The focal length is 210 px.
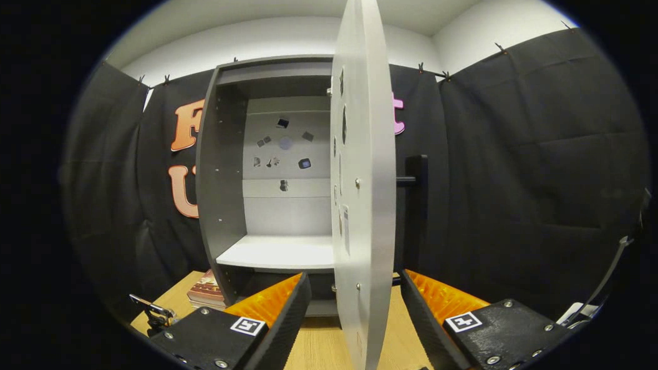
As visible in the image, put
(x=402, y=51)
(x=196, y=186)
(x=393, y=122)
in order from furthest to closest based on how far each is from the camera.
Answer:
(x=402, y=51) > (x=196, y=186) > (x=393, y=122)

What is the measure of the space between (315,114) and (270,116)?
0.566 ft

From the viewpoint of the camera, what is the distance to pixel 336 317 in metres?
0.540

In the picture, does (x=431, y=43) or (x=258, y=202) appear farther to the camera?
(x=431, y=43)

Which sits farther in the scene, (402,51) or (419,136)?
(402,51)

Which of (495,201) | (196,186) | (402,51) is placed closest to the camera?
(196,186)

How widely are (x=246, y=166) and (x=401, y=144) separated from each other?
0.686m

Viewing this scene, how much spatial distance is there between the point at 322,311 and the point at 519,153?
103.2cm

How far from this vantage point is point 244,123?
2.179 ft

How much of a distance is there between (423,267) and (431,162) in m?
0.616

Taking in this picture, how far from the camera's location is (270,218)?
693 millimetres

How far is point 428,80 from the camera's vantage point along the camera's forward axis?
0.913m

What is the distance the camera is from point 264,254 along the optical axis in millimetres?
516

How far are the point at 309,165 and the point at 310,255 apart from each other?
352mm

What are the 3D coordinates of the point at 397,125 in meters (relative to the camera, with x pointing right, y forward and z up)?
(0.324, 0.880, 0.329)

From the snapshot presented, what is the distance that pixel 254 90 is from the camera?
1.829 feet

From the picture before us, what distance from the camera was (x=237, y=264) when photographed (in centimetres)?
45.8

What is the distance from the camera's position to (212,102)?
0.437 m

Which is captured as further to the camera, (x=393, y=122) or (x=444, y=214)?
(x=444, y=214)

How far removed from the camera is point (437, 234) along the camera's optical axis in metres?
0.876

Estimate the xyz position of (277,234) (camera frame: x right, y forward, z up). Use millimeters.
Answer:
(-190, 695, -205)

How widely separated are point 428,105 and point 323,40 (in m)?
0.939

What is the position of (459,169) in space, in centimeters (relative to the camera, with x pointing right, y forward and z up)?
(67.1, 86.8, 9.2)
